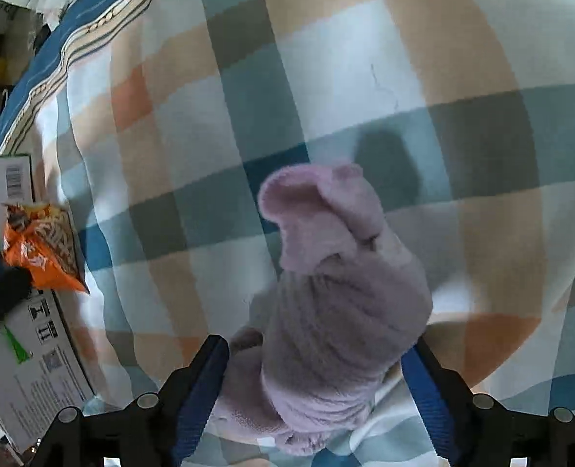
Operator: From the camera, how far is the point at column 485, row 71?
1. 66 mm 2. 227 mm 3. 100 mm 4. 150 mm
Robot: 1
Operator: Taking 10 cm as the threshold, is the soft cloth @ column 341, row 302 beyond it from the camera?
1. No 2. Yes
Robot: 1
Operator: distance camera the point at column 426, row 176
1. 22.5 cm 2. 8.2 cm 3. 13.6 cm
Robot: 2
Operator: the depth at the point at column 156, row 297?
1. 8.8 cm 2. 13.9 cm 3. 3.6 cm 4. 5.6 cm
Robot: 2
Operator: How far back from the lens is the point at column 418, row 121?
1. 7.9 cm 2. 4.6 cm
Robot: 1
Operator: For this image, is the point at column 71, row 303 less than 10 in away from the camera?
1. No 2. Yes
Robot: 2
